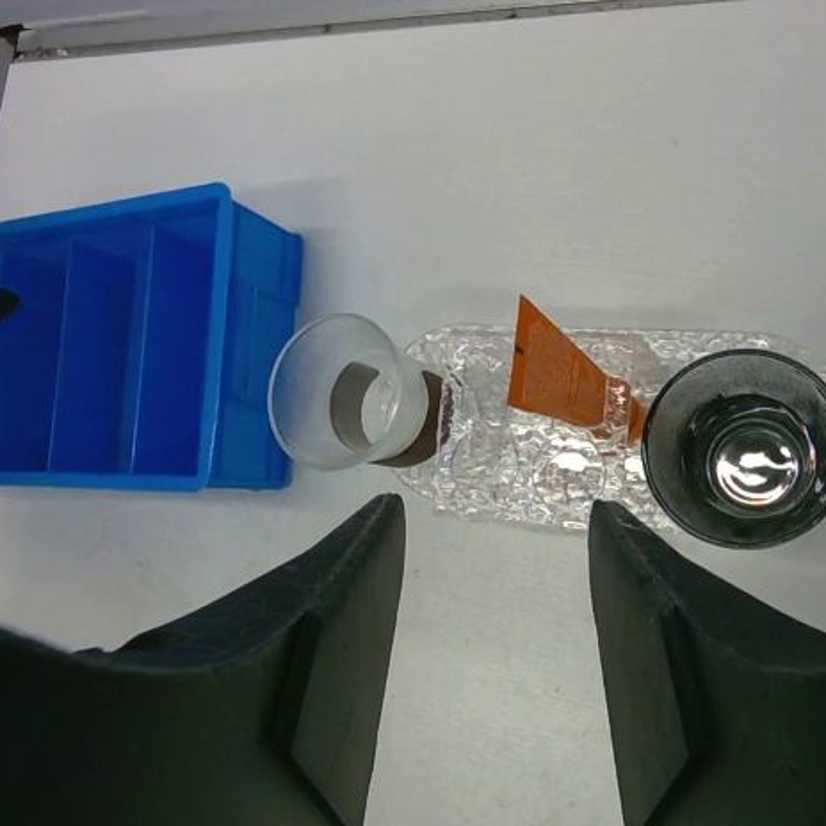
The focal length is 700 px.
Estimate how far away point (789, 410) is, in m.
0.324
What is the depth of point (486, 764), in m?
0.425
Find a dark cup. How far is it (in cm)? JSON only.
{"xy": [746, 444], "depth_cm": 35.3}
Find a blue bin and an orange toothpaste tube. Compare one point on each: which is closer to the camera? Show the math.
Blue bin: pixel (168, 337), depth ≈ 50.9 cm
Orange toothpaste tube: pixel (559, 383), depth ≈ 30.7 cm
Depths: 30.7 < 50.9
Closer: orange toothpaste tube
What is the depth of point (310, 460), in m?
0.364
